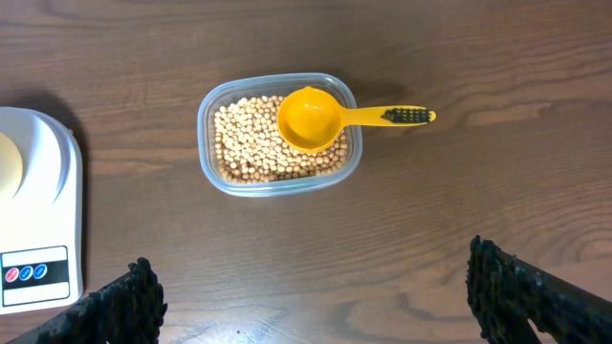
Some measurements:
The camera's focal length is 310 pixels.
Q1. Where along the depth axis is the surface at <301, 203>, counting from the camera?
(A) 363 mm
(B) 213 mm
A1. (A) 363 mm

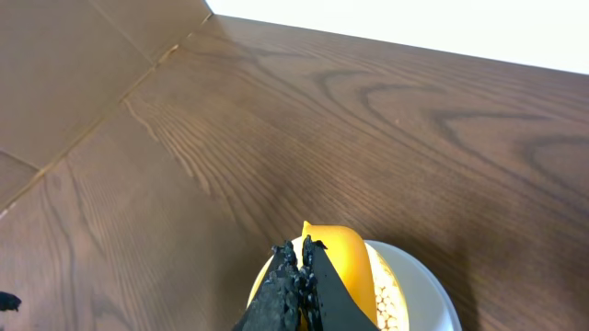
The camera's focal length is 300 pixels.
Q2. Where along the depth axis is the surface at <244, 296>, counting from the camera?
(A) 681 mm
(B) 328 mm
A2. (B) 328 mm

